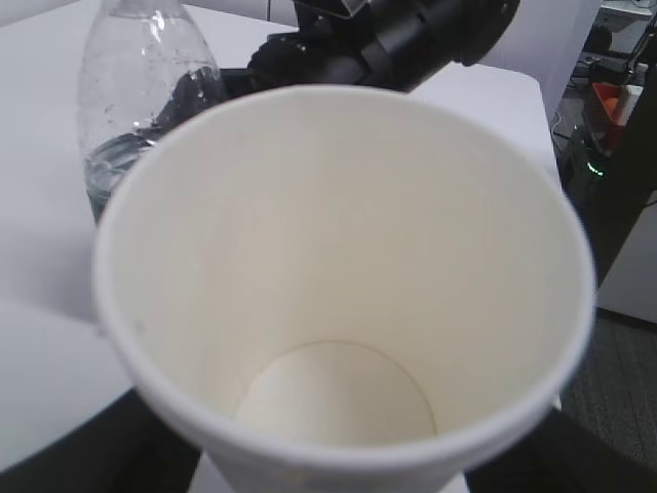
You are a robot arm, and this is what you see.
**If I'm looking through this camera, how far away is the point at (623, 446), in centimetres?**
100.9 cm

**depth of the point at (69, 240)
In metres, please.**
0.294 m

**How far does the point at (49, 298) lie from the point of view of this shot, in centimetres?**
25.8 cm

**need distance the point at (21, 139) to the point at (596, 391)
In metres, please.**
1.169 m

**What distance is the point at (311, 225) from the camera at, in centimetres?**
11.9 cm

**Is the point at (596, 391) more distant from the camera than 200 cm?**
no

